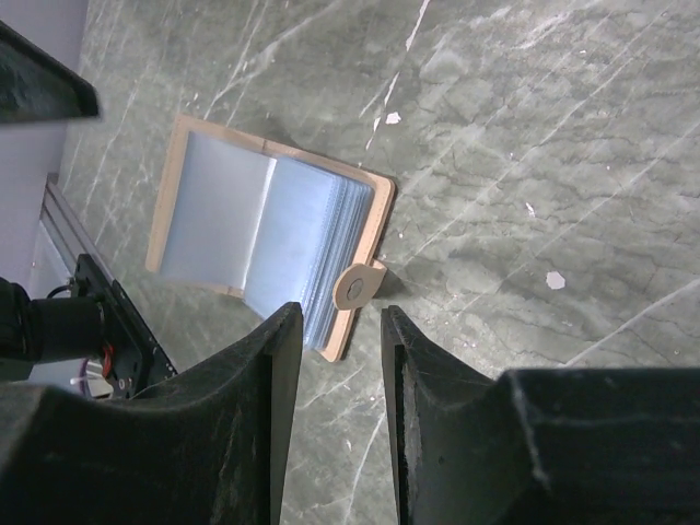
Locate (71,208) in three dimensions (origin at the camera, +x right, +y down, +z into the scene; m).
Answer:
(-0.369, -0.066, 0.548)

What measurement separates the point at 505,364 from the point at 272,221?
0.151 metres

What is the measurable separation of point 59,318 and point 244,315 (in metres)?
0.219

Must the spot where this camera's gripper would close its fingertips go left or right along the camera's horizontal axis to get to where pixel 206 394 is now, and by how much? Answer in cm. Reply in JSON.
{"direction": "left", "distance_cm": 2.3}

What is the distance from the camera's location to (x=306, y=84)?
0.857 feet

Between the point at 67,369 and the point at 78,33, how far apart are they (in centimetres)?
41.9

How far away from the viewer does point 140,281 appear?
1.351ft

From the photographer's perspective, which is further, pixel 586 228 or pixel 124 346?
pixel 124 346

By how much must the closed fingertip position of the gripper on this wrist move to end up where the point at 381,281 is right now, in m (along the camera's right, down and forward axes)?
(0.015, -0.005, 0.071)

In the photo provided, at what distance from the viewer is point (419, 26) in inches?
8.26

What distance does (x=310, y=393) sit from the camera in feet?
0.840

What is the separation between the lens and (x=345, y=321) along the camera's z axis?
0.231 meters

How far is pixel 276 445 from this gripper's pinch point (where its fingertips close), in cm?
5.3

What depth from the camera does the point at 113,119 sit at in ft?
1.514

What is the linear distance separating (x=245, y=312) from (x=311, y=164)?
0.392ft

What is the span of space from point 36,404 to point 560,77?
189mm

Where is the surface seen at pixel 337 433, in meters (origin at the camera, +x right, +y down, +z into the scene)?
(-0.012, 0.098, 0.241)

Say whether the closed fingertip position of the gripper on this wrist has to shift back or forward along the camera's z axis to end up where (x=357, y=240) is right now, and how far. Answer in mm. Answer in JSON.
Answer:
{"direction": "forward", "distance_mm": 75}

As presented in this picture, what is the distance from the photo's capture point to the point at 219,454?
2.61 inches

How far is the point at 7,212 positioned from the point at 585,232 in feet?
2.373

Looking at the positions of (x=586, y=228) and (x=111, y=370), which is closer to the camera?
(x=586, y=228)

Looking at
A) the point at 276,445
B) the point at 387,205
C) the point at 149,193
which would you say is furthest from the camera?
the point at 149,193

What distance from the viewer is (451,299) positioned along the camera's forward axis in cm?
19.7

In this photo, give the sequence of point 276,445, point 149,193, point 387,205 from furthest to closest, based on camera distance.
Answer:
point 149,193 → point 387,205 → point 276,445

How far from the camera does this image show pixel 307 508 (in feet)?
0.841

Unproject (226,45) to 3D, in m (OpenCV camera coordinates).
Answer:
(-0.098, -0.160, 0.319)

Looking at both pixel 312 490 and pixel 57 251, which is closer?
pixel 312 490
